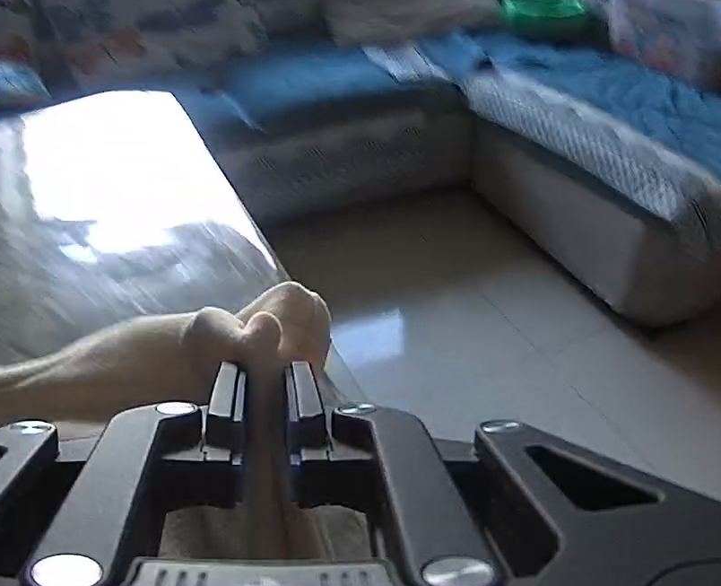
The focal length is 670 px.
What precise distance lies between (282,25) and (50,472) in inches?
82.61

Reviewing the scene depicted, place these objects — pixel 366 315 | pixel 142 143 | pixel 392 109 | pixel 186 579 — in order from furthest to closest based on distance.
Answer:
pixel 392 109 → pixel 366 315 → pixel 142 143 → pixel 186 579

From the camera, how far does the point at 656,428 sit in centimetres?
114.3

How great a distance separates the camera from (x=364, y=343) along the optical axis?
134.5cm

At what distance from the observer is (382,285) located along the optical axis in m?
1.502

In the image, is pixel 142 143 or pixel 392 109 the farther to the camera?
pixel 392 109

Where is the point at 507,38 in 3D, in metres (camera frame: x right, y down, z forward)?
(0.454, -0.739, 1.860)

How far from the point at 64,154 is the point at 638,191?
1060 millimetres

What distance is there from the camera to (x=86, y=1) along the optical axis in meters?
1.672

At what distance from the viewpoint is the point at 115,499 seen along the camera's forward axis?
0.223 ft

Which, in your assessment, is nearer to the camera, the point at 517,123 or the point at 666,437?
the point at 666,437

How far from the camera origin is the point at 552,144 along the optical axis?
1395 mm

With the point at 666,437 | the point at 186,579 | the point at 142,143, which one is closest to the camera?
the point at 186,579

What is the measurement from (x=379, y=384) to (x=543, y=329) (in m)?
0.382

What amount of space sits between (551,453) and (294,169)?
5.021 ft

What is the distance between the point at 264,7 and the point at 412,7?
46.7 cm

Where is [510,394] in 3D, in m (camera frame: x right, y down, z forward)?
(0.282, 0.191, 1.226)

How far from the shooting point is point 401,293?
148.6 cm

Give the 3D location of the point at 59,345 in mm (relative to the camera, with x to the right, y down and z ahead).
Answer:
(-138, 26, 288)

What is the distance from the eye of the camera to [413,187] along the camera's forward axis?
68.33 inches

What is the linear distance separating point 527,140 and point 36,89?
126.6 cm

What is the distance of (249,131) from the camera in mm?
1502

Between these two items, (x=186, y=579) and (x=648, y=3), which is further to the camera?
(x=648, y=3)
